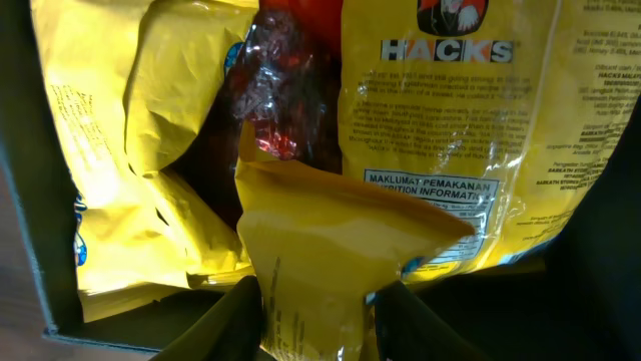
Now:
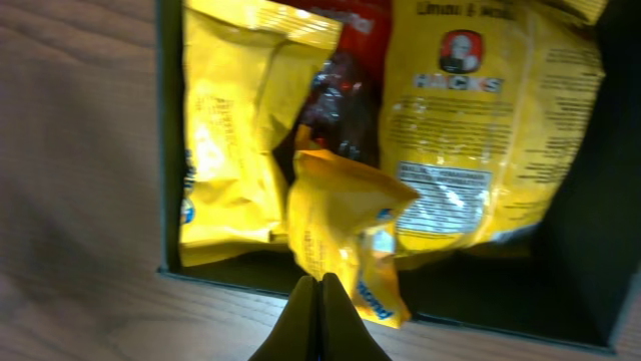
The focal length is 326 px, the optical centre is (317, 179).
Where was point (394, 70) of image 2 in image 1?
[353, 35]
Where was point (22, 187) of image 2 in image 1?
out of view
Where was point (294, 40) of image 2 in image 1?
out of view
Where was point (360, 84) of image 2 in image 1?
[309, 59]
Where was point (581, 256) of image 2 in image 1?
[622, 285]
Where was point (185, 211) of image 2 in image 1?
[77, 249]
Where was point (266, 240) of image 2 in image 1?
[187, 285]
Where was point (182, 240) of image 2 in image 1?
[80, 286]
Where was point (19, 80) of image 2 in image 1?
out of view
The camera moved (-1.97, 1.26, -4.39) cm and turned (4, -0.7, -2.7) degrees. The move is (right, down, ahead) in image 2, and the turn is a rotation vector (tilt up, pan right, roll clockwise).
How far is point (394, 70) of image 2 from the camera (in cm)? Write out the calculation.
Match in image 1: (353, 35)
Lens distortion: small
With the camera's turn undone = (353, 35) rotated by (-4, 0.7, 2.7) degrees = (362, 63)
Parallax in x = 362 - 394 = -32 px
Pixels from centre = 362 - 317 = 45 px
Depth = (focal length * move right - pixels from centre * move ahead) / parallax = (326 * (-1.97) - 45 * (-4.39)) / (-32) = (-642.22 - (-197.55)) / (-32) = -444.67 / (-32) = 13.9 cm
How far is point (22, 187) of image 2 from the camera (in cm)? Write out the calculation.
Match in image 1: out of view, so can't triangulate
Estimated depth: about 23.9 cm
